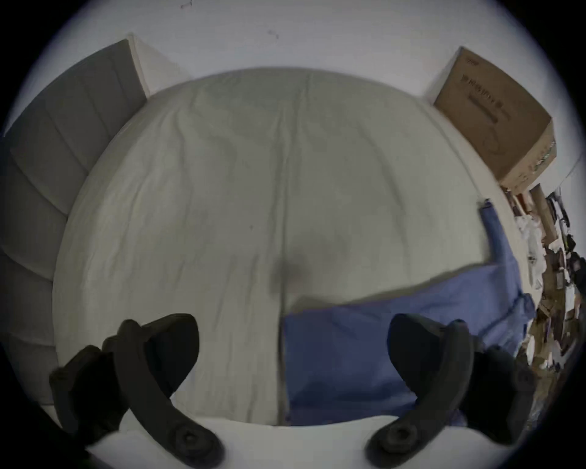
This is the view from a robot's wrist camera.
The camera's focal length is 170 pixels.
Q1. What's nearer the camera in this picture, the spot at pixel column 367, row 124 or the spot at pixel column 327, row 304?
A1. The spot at pixel column 327, row 304

Q2. What's nearer the camera in this picture, the spot at pixel column 363, row 94 or the spot at pixel column 180, row 249?
A2. The spot at pixel column 180, row 249

Q3. What's nearer the camera in this picture, the spot at pixel column 158, row 214 or the spot at pixel column 436, row 163?
A3. The spot at pixel column 158, row 214

Q4. How much distance separates the camera from the spot at pixel column 269, row 276? Use millimeters.
A4. About 165 mm

Q5. Give the 3D distance separating the spot at pixel column 327, row 304 and the spot at pixel column 436, row 163. Use millimeters.
A5. About 389 mm

Q6. Between the spot at pixel column 180, row 249 and the spot at pixel column 269, row 276, what's the distance? Use millimeters.
A6. About 107 mm

Q7. The spot at pixel column 367, row 124 and the spot at pixel column 363, row 94: distance? Use millimeters.
A7. About 233 mm

